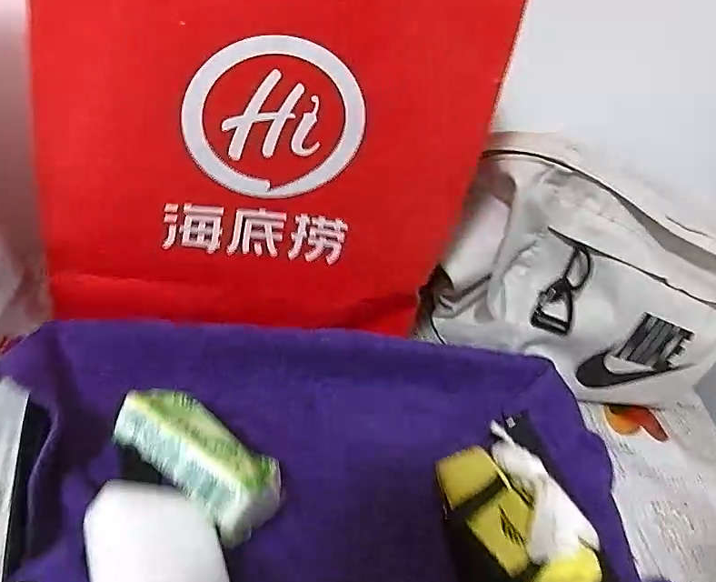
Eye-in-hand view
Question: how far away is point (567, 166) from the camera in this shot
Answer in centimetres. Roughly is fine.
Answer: approx. 34 centimetres

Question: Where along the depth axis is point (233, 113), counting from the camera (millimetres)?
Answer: approx. 250 millimetres

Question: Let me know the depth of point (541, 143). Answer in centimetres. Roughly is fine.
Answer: approx. 34 centimetres

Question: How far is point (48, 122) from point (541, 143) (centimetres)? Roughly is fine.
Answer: approx. 28 centimetres

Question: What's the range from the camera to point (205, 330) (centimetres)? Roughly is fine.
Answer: approx. 30 centimetres

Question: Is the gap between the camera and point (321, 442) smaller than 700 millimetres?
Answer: yes

